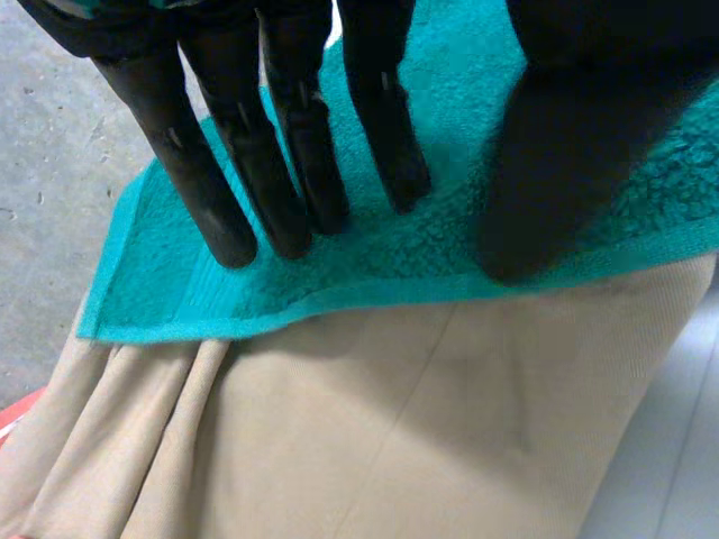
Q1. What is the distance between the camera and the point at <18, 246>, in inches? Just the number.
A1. 18.1

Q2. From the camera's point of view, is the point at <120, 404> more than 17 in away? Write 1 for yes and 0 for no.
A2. 0

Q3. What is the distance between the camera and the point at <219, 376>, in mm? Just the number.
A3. 165

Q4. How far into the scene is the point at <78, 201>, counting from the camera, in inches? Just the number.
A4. 19.1

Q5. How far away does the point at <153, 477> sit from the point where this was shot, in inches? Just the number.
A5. 5.9

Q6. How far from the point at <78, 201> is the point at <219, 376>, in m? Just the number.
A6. 0.431

